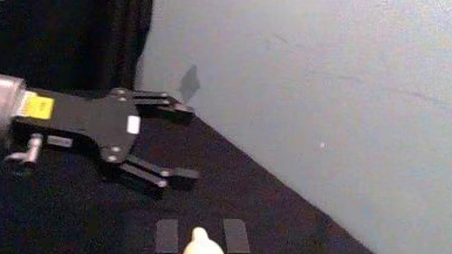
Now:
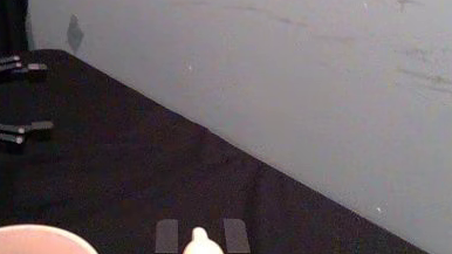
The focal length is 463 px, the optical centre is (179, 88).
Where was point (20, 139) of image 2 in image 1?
[163, 183]
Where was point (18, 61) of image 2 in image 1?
[164, 98]
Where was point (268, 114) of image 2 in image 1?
[416, 218]
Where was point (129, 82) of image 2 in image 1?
[241, 145]
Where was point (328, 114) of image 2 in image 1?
out of view
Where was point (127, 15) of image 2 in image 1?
[256, 76]
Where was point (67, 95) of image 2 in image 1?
[176, 144]
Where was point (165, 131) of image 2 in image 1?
[282, 208]
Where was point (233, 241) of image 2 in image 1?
on the gripper
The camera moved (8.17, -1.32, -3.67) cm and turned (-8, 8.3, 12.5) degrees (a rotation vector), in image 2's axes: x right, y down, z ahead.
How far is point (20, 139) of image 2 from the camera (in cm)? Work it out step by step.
In image 1: (163, 183)
Lens distortion: small
Without the rotation = (163, 183) rotated by (8, -8.3, -12.5) degrees = (110, 127)
Shift in x = 110 - 20 = 90 px
Pixels from centre = 110 - 179 = -69 px
Depth = (focal length × move right - pixels from centre × move ahead) / shift = (463 × 8.17 - (-69) × (-3.67)) / 90 = (3782.71 - 253.23) / 90 = 3529.48 / 90 = 39.2 cm
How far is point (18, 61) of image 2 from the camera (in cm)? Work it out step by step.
In image 1: (164, 98)
Lens distortion: small
Without the rotation = (164, 98) rotated by (8, -8.3, -12.5) degrees = (92, 44)
Shift in x = 92 - 18 = 74 px
Pixels from centre = 92 - 179 = -87 px
Depth = (focal length × move right - pixels from centre × move ahead) / shift = (463 × 8.17 - (-87) × (-3.67)) / 74 = (3782.71 - 319.29) / 74 = 3463.42 / 74 = 46.8 cm
